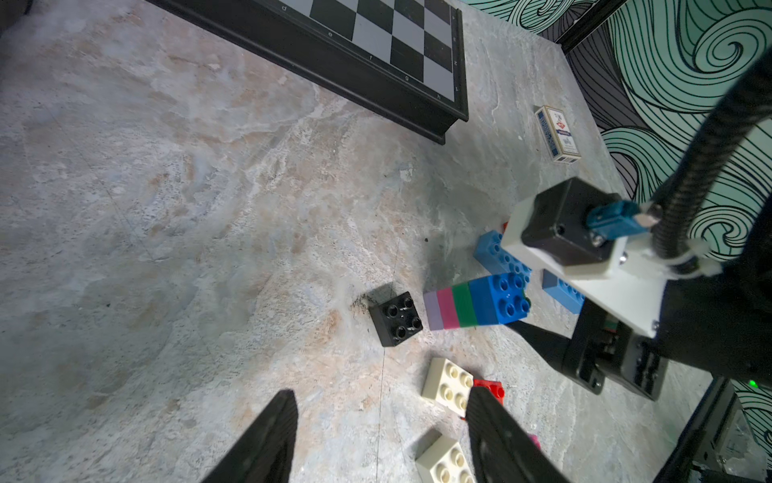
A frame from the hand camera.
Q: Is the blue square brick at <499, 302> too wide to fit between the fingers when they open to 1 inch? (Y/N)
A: Y
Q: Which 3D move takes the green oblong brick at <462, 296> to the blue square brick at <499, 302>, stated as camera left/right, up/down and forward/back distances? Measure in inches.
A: 0.8 inches to the right, then 0.1 inches down, then 0.8 inches back
